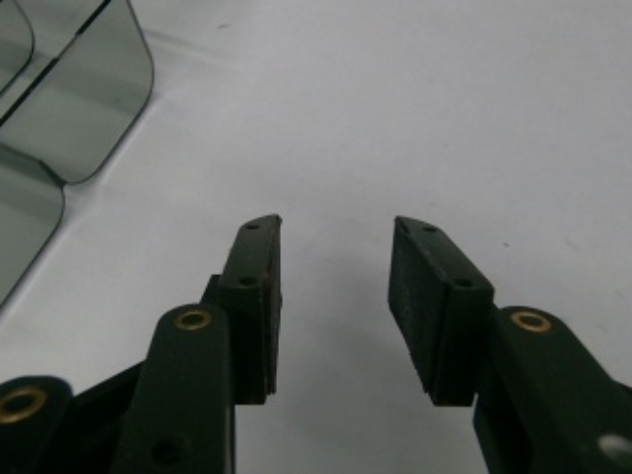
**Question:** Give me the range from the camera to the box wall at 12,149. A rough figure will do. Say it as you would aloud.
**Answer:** Twelve centimetres

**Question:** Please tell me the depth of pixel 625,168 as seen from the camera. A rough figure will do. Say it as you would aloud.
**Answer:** Sixteen centimetres

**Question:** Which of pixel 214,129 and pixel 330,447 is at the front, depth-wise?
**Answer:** Pixel 330,447

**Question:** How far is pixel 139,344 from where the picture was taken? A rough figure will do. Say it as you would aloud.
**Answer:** Thirteen centimetres

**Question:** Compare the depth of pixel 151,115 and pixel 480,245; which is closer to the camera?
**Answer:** Pixel 480,245

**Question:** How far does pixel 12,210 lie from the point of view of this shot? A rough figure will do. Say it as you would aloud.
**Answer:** Thirteen centimetres

